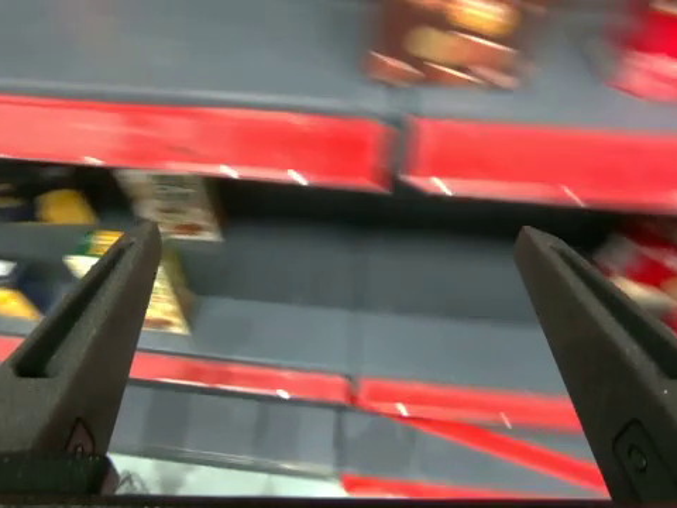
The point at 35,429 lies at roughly 6.4 centimetres from the camera.
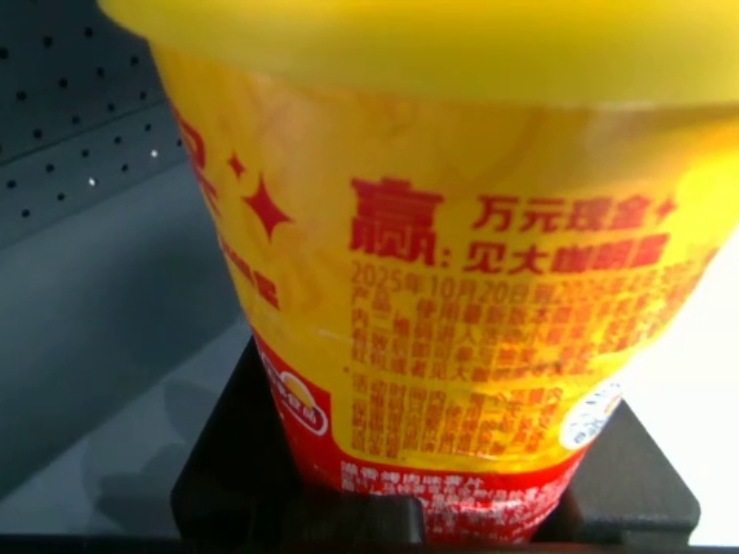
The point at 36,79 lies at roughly 27.7 centimetres from the camera.
